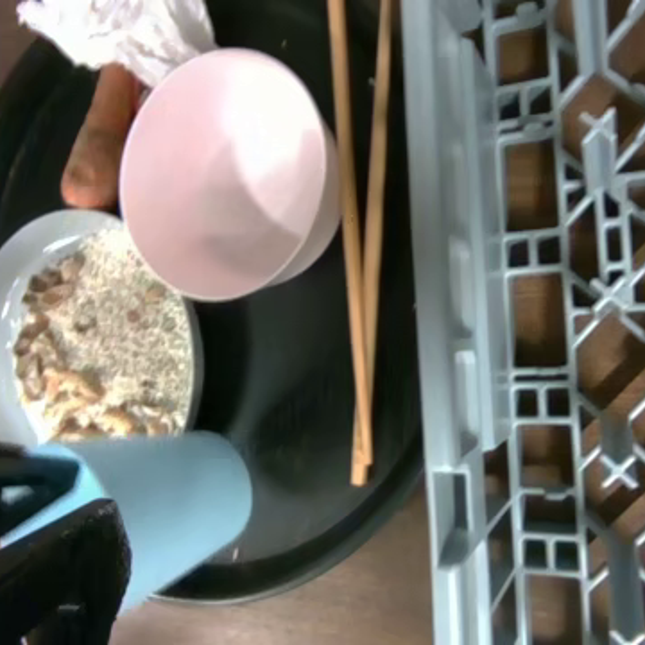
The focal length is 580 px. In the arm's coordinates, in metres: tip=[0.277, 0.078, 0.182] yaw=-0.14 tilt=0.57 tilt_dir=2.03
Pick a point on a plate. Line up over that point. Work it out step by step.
Plate: pixel (2, 421)
Where the gripper would land: (532, 410)
Gap right in the picture ≈ -0.343 m
Gap up in the picture ≈ -0.024 m
Picture right, in the arm's axes = (cos(yaw), sin(yaw)) = (cos(-0.14), sin(-0.14)) = (0.990, -0.140)
Picture up, in the arm's axes = (-sin(yaw), cos(yaw)) = (0.140, 0.990)
Move = gap right · picture right + gap up · picture up = -0.343 · (0.990, -0.140) + (-0.024) · (0.140, 0.990) = (-0.343, 0.024) m
Goal = tip + move = (0.277, 0.078) + (-0.343, 0.024) = (-0.066, 0.102) m
Distance to move = √((-0.343)² + 0.024²) = 0.344 m
Lined up before the move (within 0.02 m)? 0.344 ≥ 0.02, so no
